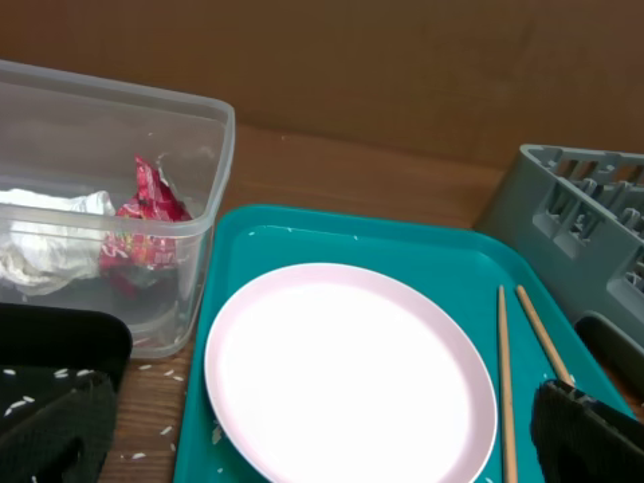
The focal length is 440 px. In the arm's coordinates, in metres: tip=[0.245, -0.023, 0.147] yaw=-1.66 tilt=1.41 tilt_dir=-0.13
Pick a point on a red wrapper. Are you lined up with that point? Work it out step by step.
Red wrapper: pixel (138, 254)
Where the gripper would land, going straight down: below the image
Gap right in the image ≈ -0.082 m
Gap up in the image ≈ 0.123 m
Image right, in the arm's axes = (cos(yaw), sin(yaw)) = (cos(-1.66), sin(-1.66)) = (-0.089, -0.996)
Image up, in the arm's axes = (-sin(yaw), cos(yaw)) = (0.996, -0.089)
Move = gap right × image right + gap up × image up = -0.082 × (-0.089, -0.996) + 0.123 × (0.996, -0.089) = (0.130, 0.071) m
Target = tip + move = (0.245, -0.023) + (0.130, 0.071) = (0.375, 0.048) m
Distance to move = √(0.130² + 0.071²) = 0.148 m
Lined up (within 0.02 m)? 0.148 ≥ 0.02, so no
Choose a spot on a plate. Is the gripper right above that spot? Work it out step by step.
Plate: pixel (349, 383)
Where the gripper would land, going straight down: below the image
Gap right in the image ≈ 0.052 m
Gap up in the image ≈ 0.119 m
Image right, in the arm's axes = (cos(yaw), sin(yaw)) = (cos(-1.66), sin(-1.66)) = (-0.089, -0.996)
Image up, in the arm's axes = (-sin(yaw), cos(yaw)) = (0.996, -0.089)
Move = gap right × image right + gap up × image up = 0.052 × (-0.089, -0.996) + 0.119 × (0.996, -0.089) = (0.114, -0.062) m
Target = tip + move = (0.245, -0.023) + (0.114, -0.062) = (0.359, -0.085) m
Distance to move = √(0.114² + (-0.062)²) = 0.130 m
Lined up (within 0.02 m)? 0.130 ≥ 0.02, so no
